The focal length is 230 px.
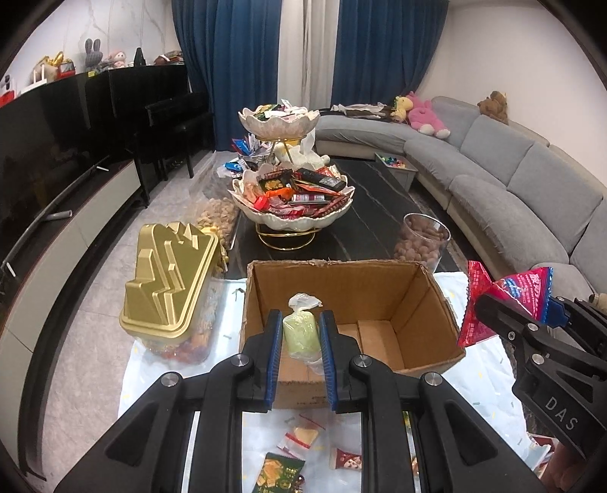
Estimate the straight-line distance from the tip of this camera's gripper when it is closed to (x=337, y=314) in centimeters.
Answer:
24.1

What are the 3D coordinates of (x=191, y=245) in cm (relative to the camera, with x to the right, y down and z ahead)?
(-16.7, -1.8, 32.8)

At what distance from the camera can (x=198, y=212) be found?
1.485 feet

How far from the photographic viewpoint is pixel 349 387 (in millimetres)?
68

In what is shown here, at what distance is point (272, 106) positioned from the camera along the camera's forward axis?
475 millimetres

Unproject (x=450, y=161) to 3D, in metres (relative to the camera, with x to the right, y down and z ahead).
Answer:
(0.959, -0.613, 1.176)

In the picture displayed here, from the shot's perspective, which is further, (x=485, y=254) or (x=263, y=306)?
(x=485, y=254)

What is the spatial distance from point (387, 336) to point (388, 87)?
8.864 ft

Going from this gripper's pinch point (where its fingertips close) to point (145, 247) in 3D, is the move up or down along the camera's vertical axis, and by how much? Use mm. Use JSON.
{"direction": "up", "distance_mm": 49}

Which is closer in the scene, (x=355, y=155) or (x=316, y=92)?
(x=355, y=155)

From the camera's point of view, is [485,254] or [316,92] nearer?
[485,254]

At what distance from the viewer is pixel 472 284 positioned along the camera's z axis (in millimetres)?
119

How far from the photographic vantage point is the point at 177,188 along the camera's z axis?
1630 millimetres

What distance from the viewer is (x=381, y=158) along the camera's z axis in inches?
66.43

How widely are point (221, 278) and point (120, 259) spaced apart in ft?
3.534

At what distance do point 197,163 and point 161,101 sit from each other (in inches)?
35.75

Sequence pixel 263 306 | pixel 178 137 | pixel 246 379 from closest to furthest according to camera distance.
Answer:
pixel 246 379 < pixel 263 306 < pixel 178 137

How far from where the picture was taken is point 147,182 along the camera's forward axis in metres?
1.505

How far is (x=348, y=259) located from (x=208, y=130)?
232.1 centimetres

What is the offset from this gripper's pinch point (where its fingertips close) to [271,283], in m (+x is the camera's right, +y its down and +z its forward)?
(-0.038, -0.002, 0.170)

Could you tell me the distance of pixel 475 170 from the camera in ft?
3.847

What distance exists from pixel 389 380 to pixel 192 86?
288.4 centimetres

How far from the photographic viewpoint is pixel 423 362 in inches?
10.66

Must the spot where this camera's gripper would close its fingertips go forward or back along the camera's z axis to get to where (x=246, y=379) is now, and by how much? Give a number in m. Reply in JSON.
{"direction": "back", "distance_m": 0.059}

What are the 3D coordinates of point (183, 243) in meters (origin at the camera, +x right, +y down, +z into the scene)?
(-0.173, -0.021, 0.313)

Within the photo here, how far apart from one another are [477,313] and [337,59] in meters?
2.677

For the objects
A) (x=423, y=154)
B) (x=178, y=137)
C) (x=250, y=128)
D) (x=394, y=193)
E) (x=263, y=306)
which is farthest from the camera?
(x=178, y=137)
